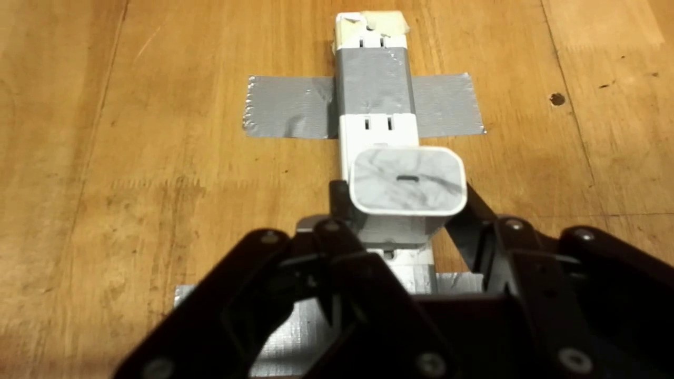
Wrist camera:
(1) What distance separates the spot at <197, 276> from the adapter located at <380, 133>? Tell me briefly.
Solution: Best guess: 0.131 m.
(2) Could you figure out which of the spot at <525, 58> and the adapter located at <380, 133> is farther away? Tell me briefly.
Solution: the spot at <525, 58>
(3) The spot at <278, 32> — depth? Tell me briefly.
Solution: Close to 0.283 m.
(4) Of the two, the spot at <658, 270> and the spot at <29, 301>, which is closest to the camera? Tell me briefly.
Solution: The spot at <658, 270> is closer.
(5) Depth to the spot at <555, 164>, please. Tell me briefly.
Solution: Somewhere near 0.241 m.
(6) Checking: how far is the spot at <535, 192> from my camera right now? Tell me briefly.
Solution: The spot at <535, 192> sits about 0.234 m away.
